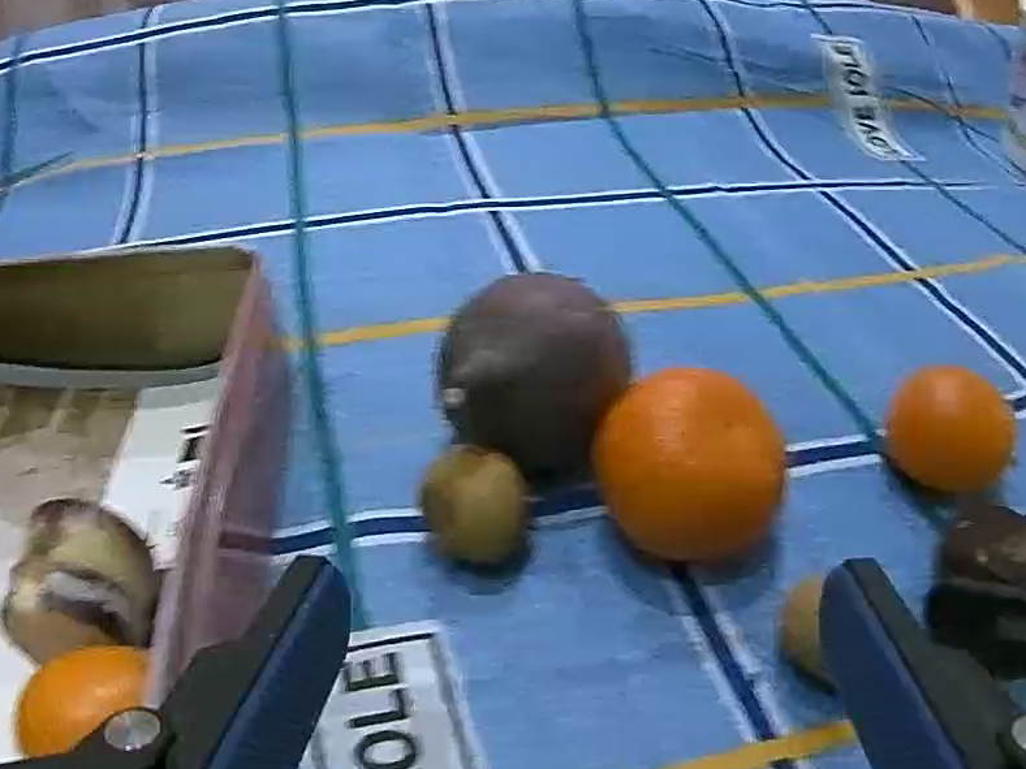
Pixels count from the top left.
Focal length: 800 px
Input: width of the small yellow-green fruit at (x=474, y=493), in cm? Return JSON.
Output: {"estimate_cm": 2.5}
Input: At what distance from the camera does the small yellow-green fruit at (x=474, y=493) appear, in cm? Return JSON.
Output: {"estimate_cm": 17.8}
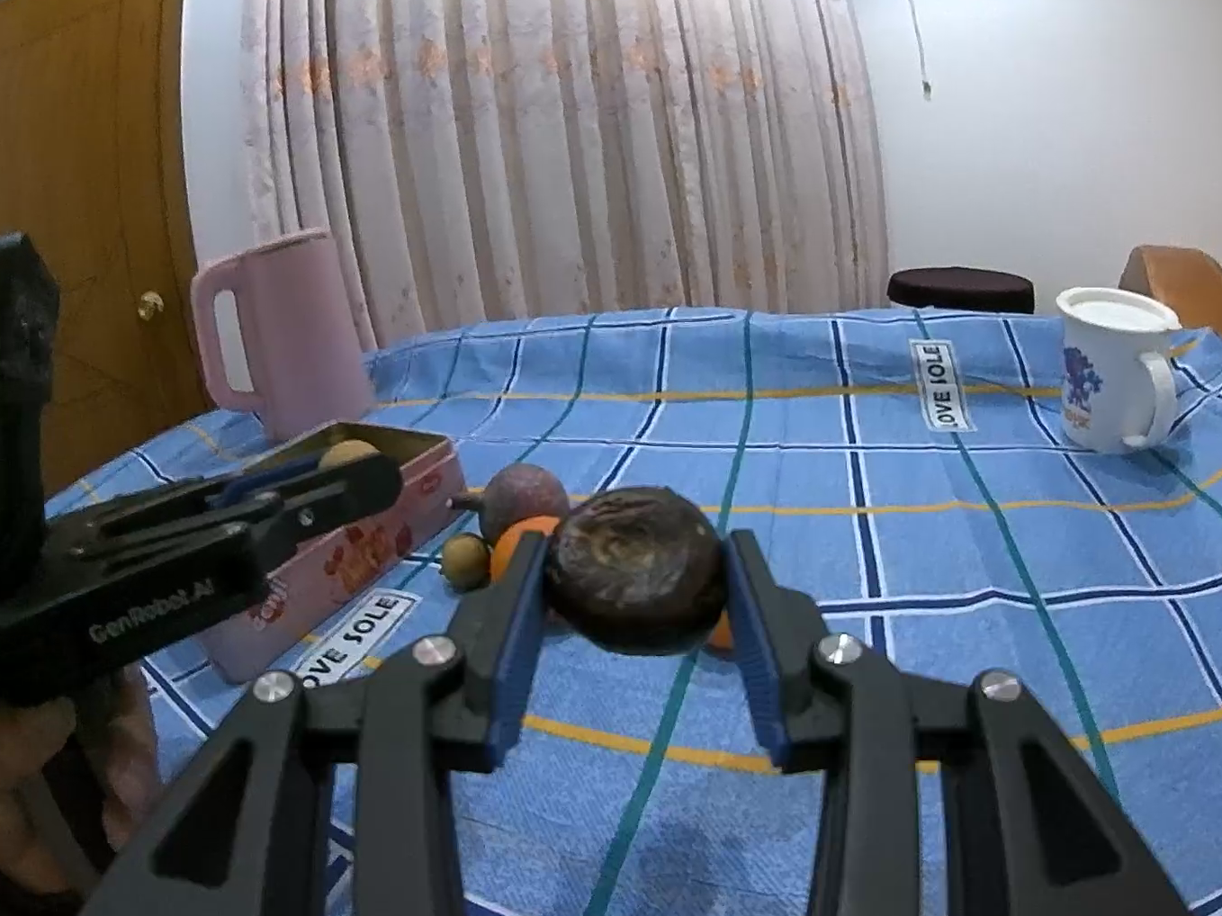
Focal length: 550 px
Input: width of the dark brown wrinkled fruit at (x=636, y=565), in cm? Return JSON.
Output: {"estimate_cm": 3.6}
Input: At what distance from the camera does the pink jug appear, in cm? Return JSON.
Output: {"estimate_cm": 48.9}
